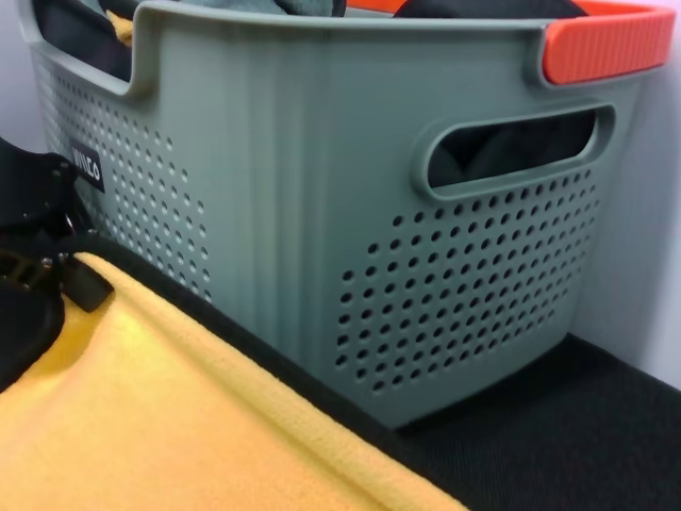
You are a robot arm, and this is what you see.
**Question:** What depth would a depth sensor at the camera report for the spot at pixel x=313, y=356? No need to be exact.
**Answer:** 11 in

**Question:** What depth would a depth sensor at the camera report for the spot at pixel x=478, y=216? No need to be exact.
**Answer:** 11 in

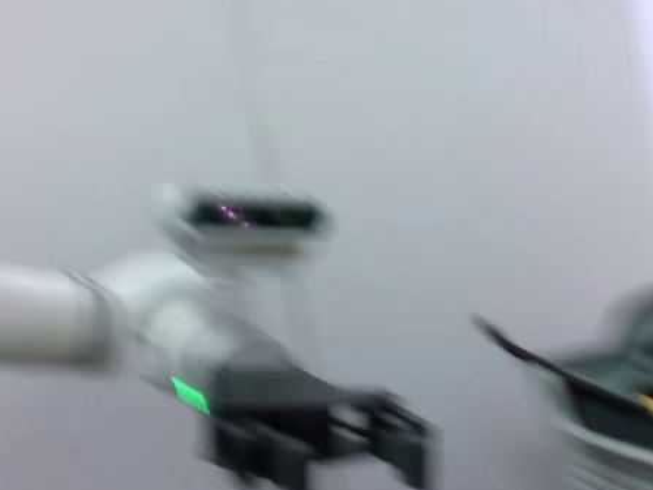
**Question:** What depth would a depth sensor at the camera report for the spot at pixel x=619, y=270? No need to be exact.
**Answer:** 36 in

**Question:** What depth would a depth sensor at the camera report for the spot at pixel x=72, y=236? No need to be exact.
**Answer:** 30 in

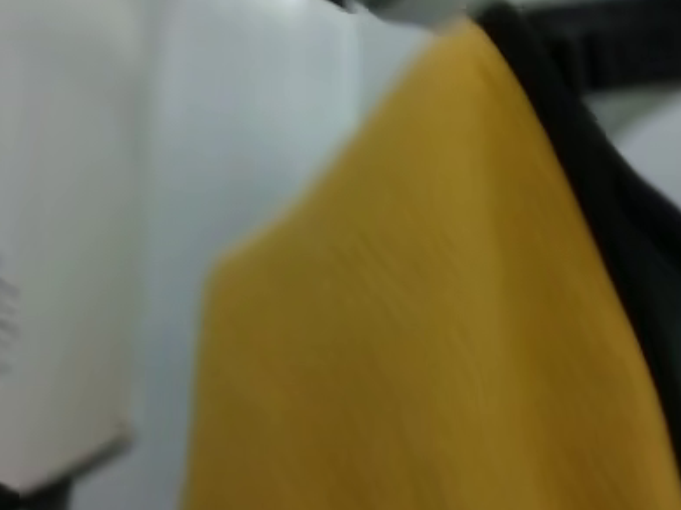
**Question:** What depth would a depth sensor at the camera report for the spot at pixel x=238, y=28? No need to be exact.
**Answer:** 36 in

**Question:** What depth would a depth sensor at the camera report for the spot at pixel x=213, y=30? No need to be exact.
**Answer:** 35 in

